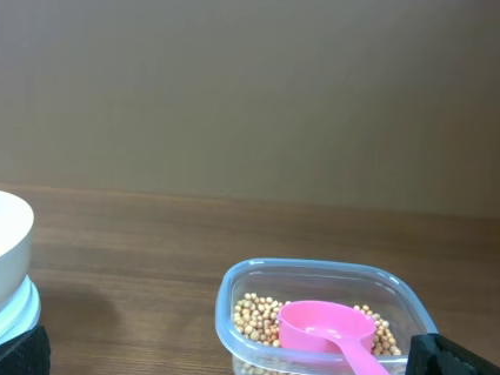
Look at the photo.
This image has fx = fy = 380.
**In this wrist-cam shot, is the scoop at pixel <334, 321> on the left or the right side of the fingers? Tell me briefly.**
Easy: right.

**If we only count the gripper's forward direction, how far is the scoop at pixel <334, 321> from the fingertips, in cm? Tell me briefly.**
18.4 cm in the pointing direction.

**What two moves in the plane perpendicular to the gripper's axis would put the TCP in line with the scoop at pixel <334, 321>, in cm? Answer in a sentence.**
Move the gripper 8.3 cm to the right and 14.8 cm down.

